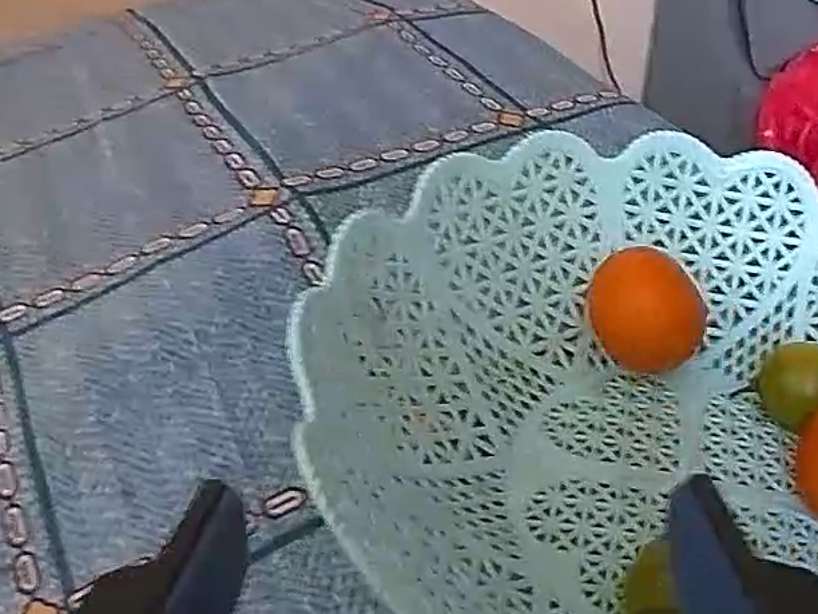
Query: Turned a quarter turn counterclockwise, would the green fruit at pixel x=795, y=377 sit above the large orange at pixel x=647, y=311 in the picture?
Result: Yes
Query: To spot the green fruit at pixel x=795, y=377 near the end of an edge-to-edge sweep of the photo, should the sweep begin at the left or right edge?
Result: Left
